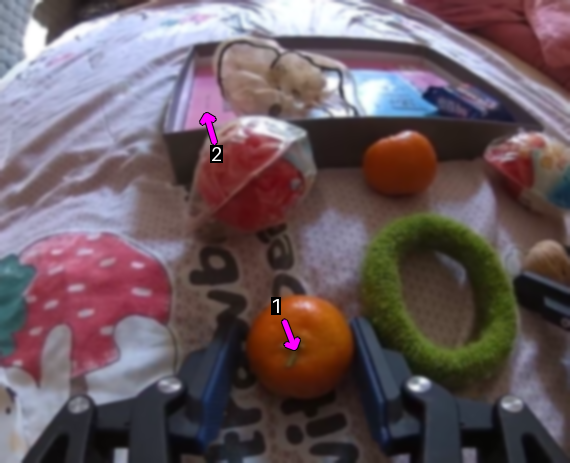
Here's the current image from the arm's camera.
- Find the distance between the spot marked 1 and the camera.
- 9.5 cm
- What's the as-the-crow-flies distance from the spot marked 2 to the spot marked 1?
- 20.4 cm
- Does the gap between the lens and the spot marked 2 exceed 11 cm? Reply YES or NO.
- YES
